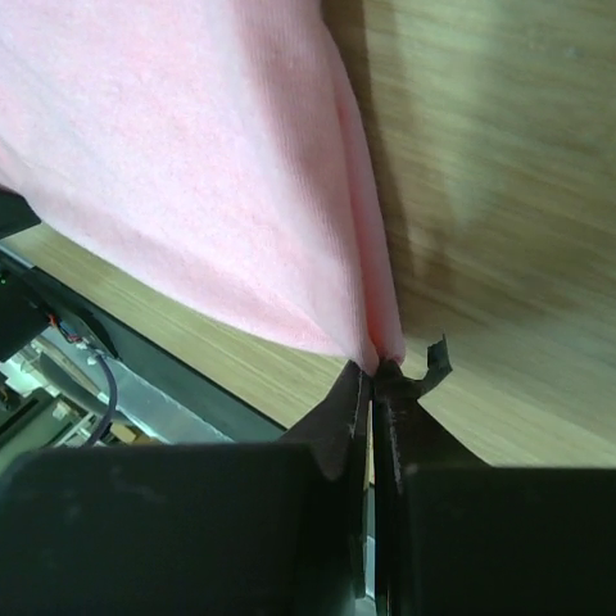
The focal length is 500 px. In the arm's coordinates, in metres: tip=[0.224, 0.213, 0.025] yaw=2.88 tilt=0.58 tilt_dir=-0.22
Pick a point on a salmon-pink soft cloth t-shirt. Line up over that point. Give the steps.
Salmon-pink soft cloth t-shirt: at (182, 135)
Where the gripper would land: (396, 339)
Error right in the image ≈ -0.062 m
Error up in the image ≈ 0.054 m
Image right, in the arm's axes = (cos(yaw), sin(yaw)) = (cos(2.88), sin(2.88)) = (-0.966, 0.259)
Image up, in the arm's axes = (-sin(yaw), cos(yaw)) = (-0.259, -0.966)
Move = error right × image right + error up × image up = -0.062 × (-0.966, 0.259) + 0.054 × (-0.259, -0.966) = (0.046, -0.068) m
Target = tip + move = (0.224, 0.213) + (0.046, -0.068) = (0.270, 0.145) m
Distance to move = √(0.046² + (-0.068)²) = 0.082 m
Already lined up (within 0.02 m)? 0.082 ≥ 0.02, so no
